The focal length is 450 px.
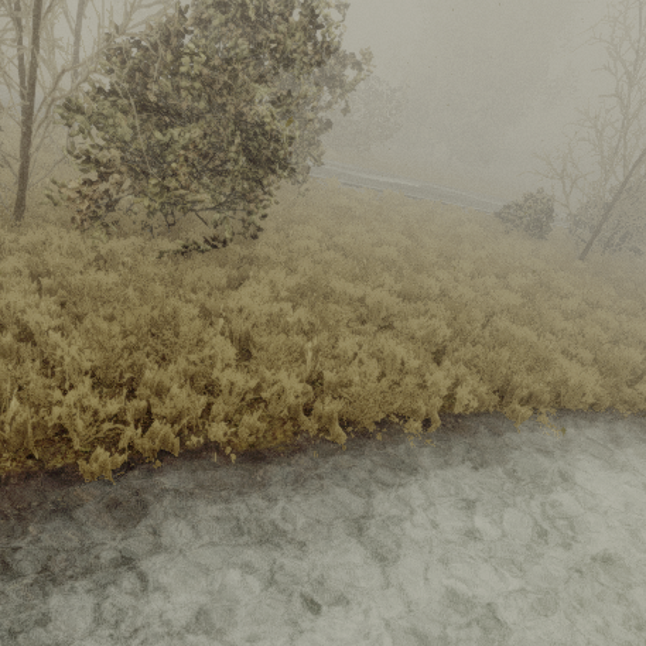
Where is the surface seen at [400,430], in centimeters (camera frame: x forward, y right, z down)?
(563, 95, 131)

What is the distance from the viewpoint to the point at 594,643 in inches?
159

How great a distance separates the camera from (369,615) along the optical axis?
12.1 feet

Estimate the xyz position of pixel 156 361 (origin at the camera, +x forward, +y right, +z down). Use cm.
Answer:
(552, -204, 46)

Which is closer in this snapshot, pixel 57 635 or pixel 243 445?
pixel 57 635

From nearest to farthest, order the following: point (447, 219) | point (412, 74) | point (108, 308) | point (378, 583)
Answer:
point (378, 583) → point (108, 308) → point (447, 219) → point (412, 74)

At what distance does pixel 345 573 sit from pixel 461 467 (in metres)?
2.12

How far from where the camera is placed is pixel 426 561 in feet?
13.9

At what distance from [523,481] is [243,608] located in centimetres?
366

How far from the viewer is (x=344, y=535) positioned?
13.8 feet

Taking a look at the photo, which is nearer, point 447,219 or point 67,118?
point 67,118

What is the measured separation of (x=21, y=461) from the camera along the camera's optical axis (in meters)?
3.88

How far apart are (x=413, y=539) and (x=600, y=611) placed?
1828 millimetres

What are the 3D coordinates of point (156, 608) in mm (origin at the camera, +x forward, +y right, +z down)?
(3292, -1194, 2033)

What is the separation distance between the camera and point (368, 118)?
3122 cm

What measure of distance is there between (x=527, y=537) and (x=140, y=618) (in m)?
3.76

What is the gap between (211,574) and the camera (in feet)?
11.8

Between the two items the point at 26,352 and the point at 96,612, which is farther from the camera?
the point at 26,352

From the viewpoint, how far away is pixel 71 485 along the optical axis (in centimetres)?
385

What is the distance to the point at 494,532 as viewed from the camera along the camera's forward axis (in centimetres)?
475

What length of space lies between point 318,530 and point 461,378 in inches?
133

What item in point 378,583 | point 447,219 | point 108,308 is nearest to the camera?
point 378,583
